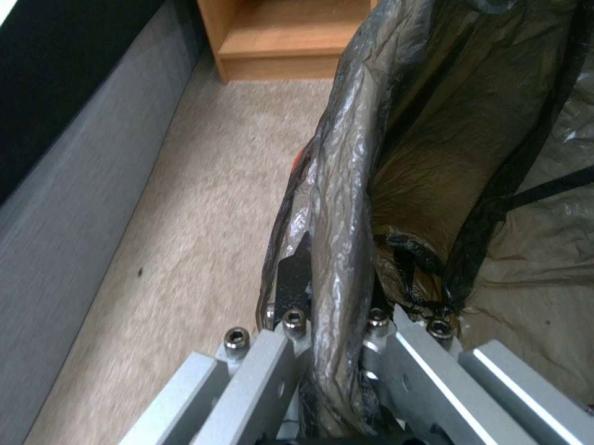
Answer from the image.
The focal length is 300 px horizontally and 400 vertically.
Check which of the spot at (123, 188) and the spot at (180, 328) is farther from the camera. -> the spot at (123, 188)
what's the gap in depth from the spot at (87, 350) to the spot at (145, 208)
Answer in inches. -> 5.5 inches
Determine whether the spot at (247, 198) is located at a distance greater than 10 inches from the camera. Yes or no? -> yes
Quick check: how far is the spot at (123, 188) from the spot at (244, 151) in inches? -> 10.9 inches
